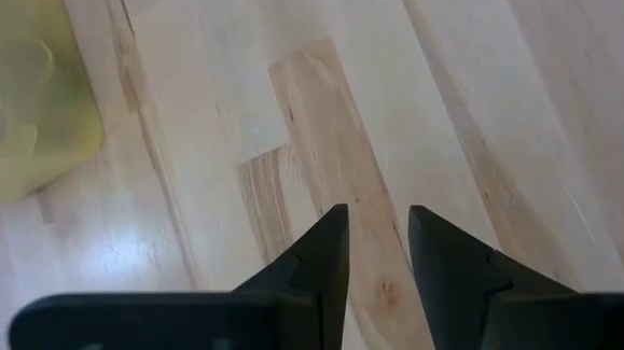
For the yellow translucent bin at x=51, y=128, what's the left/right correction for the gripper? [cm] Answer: left: 19.3 cm
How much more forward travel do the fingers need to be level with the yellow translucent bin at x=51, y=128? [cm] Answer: approx. 10.9 cm
